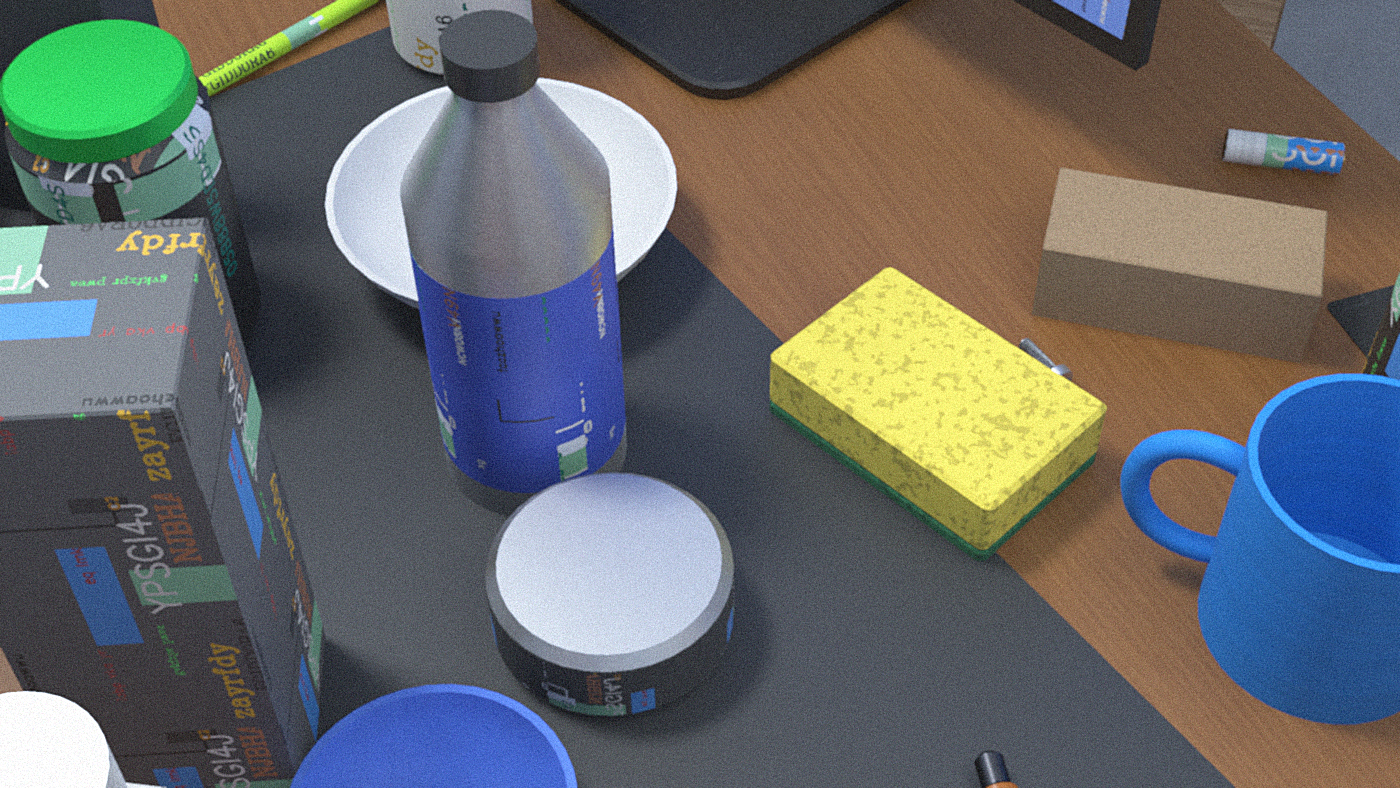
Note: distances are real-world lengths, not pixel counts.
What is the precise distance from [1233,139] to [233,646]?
0.497 meters

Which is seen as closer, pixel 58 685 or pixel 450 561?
pixel 58 685

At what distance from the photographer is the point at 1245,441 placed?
0.705 m

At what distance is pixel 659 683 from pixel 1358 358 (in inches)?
12.72

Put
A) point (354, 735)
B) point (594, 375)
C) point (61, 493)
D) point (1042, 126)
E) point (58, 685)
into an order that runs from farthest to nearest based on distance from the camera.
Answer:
point (1042, 126) → point (594, 375) → point (354, 735) → point (58, 685) → point (61, 493)

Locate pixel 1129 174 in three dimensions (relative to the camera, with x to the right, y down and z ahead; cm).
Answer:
(19.0, -9.7, 81.0)

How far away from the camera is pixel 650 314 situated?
753mm

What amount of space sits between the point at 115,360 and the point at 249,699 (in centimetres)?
13.1

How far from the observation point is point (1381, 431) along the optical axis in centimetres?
62.5

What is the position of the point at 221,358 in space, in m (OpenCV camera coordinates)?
(-0.133, -0.010, 0.507)

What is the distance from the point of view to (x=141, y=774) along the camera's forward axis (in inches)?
22.60

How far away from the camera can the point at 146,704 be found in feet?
1.790

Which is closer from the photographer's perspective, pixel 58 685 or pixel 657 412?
pixel 58 685

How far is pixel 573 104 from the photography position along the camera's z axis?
0.798 m

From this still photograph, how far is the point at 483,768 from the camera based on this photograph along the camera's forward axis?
0.604m

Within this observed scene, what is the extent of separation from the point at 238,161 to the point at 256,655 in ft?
1.148

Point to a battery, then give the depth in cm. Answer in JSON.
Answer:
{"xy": [1283, 152], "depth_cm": 80.1}

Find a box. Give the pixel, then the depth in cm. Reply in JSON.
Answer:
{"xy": [1182, 265], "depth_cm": 71.5}

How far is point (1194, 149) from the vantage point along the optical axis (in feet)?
2.694
